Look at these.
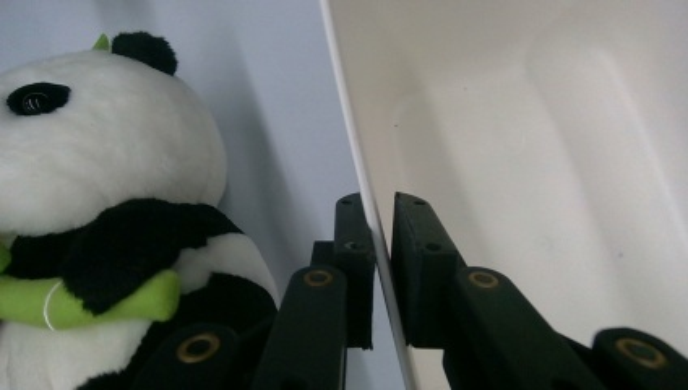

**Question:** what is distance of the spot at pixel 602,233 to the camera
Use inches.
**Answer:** 8.4 inches

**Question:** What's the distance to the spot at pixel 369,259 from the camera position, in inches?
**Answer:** 3.0 inches

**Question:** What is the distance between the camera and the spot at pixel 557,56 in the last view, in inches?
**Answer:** 8.6 inches

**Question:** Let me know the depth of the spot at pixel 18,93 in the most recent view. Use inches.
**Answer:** 6.3 inches

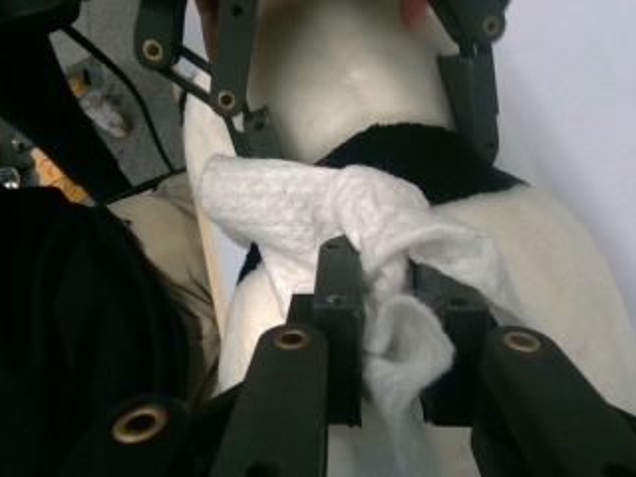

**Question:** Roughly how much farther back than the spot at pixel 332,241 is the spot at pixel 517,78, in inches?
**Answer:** 6.8 inches

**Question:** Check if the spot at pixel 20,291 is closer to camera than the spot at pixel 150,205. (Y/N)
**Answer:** Y

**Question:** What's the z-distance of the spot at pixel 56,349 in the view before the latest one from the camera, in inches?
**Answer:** 5.4 inches

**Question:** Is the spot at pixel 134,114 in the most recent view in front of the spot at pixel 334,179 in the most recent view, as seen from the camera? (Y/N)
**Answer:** N

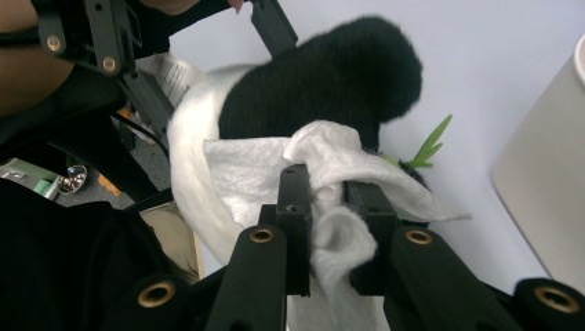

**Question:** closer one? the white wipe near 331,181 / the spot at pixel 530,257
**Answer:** The white wipe near 331,181

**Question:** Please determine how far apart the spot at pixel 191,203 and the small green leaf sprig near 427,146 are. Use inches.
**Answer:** 9.8 inches

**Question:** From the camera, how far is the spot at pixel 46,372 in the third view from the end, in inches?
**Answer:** 5.4 inches

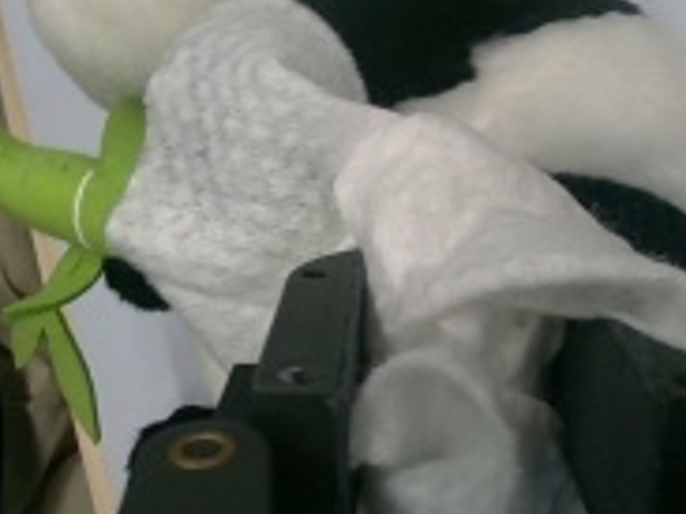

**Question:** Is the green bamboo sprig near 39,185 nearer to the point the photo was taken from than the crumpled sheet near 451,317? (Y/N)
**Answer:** N

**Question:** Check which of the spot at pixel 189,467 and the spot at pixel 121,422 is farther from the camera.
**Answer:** The spot at pixel 121,422

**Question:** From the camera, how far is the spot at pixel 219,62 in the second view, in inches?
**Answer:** 4.9 inches

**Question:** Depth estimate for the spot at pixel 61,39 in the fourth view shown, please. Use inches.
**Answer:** 6.5 inches

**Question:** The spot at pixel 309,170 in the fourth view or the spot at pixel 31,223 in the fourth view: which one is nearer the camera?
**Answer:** The spot at pixel 309,170 in the fourth view

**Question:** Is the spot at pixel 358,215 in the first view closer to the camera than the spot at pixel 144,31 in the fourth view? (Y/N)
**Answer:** Y

